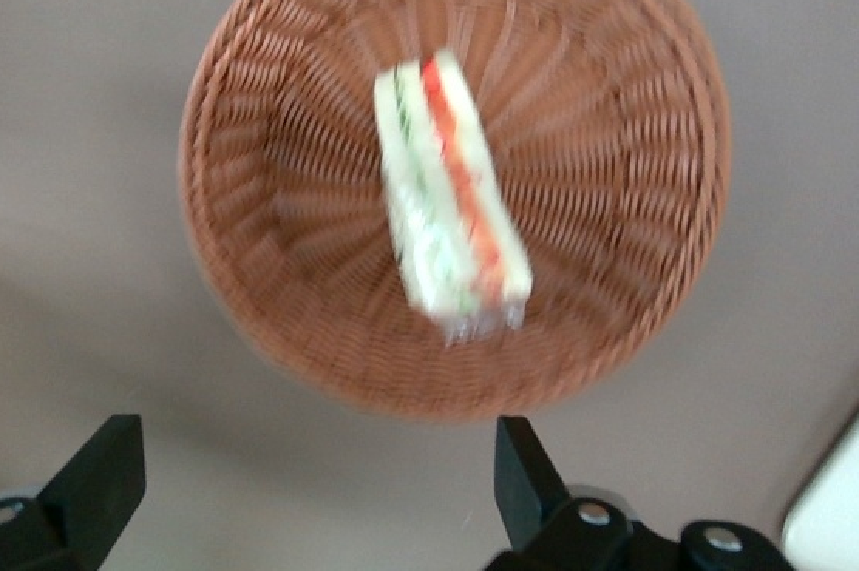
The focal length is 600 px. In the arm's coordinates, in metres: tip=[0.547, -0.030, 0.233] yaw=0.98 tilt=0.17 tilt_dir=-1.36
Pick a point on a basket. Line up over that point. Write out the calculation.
Basket: at (264, 243)
Spot straight below the gripper: (389, 215)
Offset right in the image ≈ -0.077 m
Offset up in the image ≈ -0.016 m
Image right, in the arm's axes = (cos(yaw), sin(yaw)) = (cos(0.98), sin(0.98)) = (0.557, 0.830)
Image up, in the arm's axes = (-sin(yaw), cos(yaw)) = (-0.830, 0.557)
Move = offset right × image right + offset up × image up = -0.077 × (0.557, 0.830) + (-0.016) × (-0.830, 0.557) = (-0.030, -0.073) m
Goal = tip + move = (0.547, -0.030) + (-0.030, -0.073) = (0.517, -0.103) m
Distance to move = √((-0.030)² + (-0.073)²) = 0.079 m
Lined up before moving (within 0.02 m)? 0.079 ≥ 0.02, so no
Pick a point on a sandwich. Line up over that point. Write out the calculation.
Sandwich: at (450, 202)
Spot straight below the gripper: (389, 215)
Offset right in the image ≈ 0.035 m
Offset up in the image ≈ 0.032 m
Image right, in the arm's axes = (cos(yaw), sin(yaw)) = (cos(0.98), sin(0.98)) = (0.557, 0.830)
Image up, in the arm's axes = (-sin(yaw), cos(yaw)) = (-0.830, 0.557)
Move = offset right × image right + offset up × image up = 0.035 × (0.557, 0.830) + 0.032 × (-0.830, 0.557) = (-0.007, 0.047) m
Goal = tip + move = (0.547, -0.030) + (-0.007, 0.047) = (0.540, 0.017) m
Distance to move = √((-0.007)² + 0.047²) = 0.048 m
Lined up before moving (within 0.02 m)? 0.048 ≥ 0.02, so no
